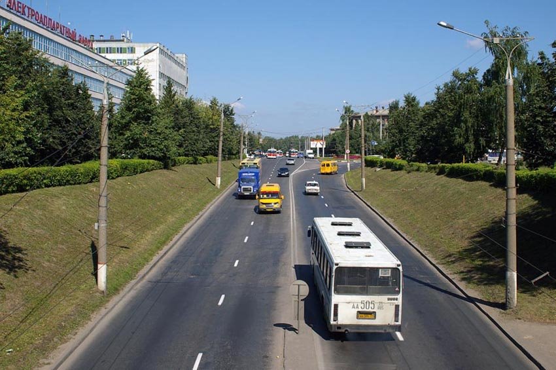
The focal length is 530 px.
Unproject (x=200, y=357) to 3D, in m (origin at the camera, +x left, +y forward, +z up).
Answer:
(2.27, 15.48, -5.05)

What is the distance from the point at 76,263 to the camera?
80.3ft

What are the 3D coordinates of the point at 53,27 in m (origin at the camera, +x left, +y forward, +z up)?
(31.93, 75.38, 22.47)

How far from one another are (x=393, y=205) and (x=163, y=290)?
2960cm

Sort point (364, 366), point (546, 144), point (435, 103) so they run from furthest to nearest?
point (435, 103), point (546, 144), point (364, 366)

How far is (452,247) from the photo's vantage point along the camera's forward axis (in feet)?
99.2

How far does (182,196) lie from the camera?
2057 inches

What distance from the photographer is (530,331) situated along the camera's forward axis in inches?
689

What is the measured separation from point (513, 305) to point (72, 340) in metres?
15.4

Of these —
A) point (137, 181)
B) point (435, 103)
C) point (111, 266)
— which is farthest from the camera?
point (435, 103)

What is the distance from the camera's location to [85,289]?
2186cm

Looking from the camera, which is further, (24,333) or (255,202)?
(255,202)

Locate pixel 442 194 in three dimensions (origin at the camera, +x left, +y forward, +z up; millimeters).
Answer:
(-14038, 45125, -837)

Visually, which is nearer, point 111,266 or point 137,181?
point 111,266

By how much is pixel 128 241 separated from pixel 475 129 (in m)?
43.8

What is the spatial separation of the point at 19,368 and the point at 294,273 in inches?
564

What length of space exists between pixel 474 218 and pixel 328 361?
73.4ft

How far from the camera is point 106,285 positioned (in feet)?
71.8

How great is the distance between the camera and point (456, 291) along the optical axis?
23094mm

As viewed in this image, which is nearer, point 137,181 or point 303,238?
point 303,238

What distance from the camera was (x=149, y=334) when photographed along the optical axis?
57.3 feet

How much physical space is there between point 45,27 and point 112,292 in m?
62.9

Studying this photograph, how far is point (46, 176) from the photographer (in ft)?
109
